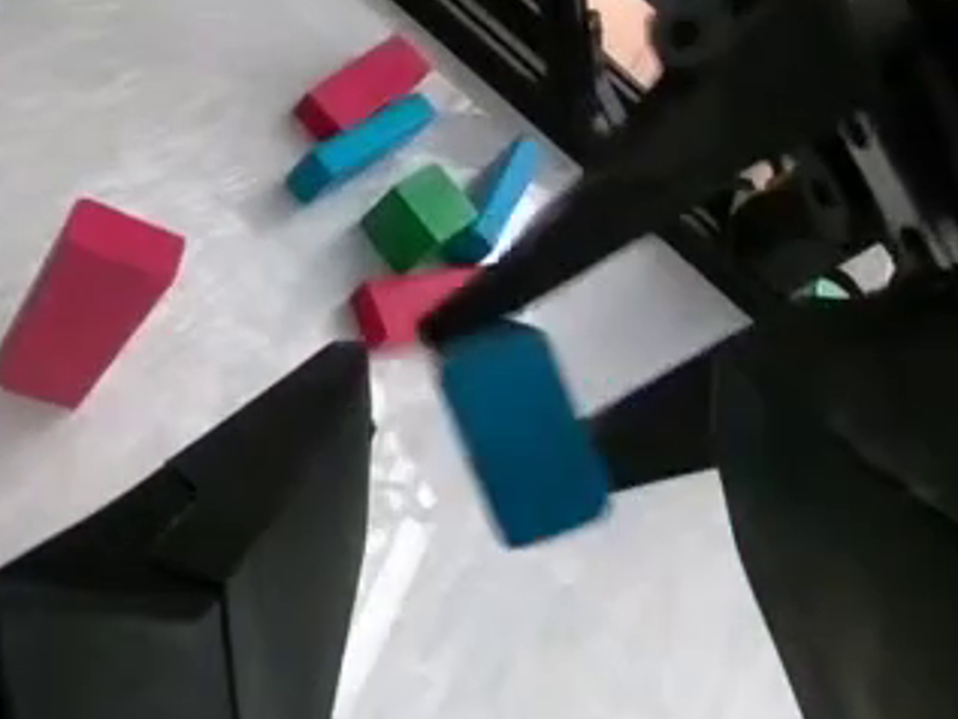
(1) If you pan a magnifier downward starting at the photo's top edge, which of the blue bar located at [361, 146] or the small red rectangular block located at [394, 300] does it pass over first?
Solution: the blue bar
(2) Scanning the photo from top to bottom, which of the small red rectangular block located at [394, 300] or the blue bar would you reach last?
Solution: the small red rectangular block
